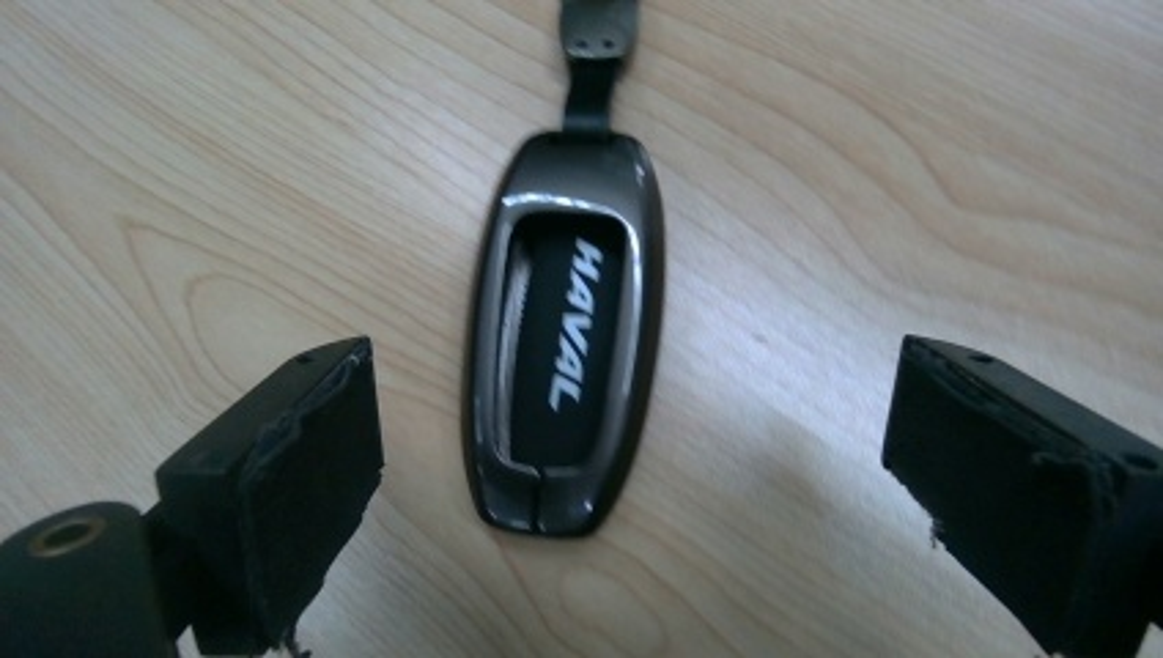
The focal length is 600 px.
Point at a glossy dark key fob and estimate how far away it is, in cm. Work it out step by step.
Position in the image: (563, 341)
Edges: (539, 534), (589, 137)
Size in the image = √((589 - 539)² + (534 - 137)²) = 400 px
True size ≈ 8.7 cm
Depth = focal length · true size / size in the image = 600 · 8.7 / 400 = 13.1 cm
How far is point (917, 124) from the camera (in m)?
0.15
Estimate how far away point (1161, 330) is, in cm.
12.7
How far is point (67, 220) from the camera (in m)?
0.17
